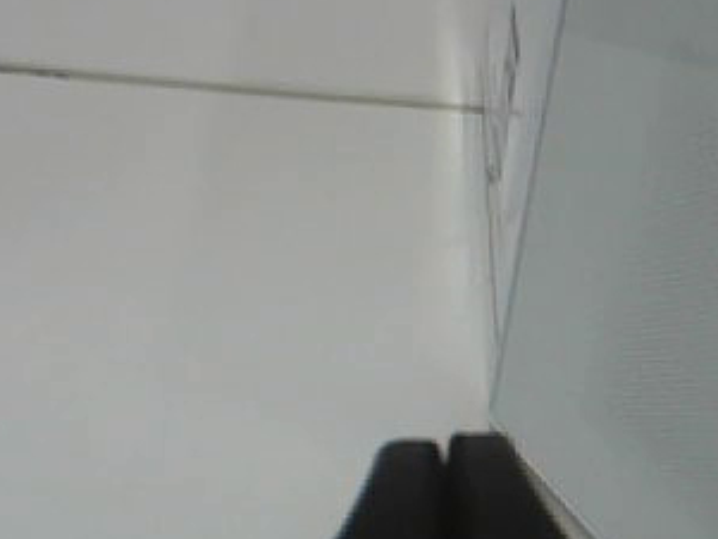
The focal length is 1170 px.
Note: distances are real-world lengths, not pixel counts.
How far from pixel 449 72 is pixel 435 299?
0.190 metres

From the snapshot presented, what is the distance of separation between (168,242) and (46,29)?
0.198 metres

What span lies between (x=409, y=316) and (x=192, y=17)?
0.271 metres

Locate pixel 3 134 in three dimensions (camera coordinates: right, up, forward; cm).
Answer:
(-17.5, 6.7, 59.9)

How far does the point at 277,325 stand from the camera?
0.508 meters

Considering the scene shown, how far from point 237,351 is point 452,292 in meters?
0.101

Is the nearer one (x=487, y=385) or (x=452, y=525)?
(x=452, y=525)

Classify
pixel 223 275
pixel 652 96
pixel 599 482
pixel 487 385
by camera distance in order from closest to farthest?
1. pixel 652 96
2. pixel 599 482
3. pixel 487 385
4. pixel 223 275

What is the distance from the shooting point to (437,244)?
1.814 feet

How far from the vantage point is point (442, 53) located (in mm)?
680

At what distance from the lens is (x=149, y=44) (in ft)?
2.190

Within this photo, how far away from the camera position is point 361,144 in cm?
61.0

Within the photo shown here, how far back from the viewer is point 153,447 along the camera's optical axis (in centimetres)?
45.6

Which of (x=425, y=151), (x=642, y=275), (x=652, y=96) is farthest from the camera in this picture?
(x=425, y=151)

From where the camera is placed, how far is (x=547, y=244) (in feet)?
1.243

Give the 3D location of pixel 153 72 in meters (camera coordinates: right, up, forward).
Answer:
(-0.111, 0.107, 0.647)

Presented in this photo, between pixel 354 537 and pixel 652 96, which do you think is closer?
pixel 354 537

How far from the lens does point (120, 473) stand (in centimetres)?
44.6

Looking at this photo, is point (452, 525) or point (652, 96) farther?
point (652, 96)

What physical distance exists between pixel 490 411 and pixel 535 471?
1.15 inches

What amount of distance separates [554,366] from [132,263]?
0.710ft

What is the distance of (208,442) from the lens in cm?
45.9

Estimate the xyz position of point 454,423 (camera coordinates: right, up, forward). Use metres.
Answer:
(0.038, -0.062, 0.472)
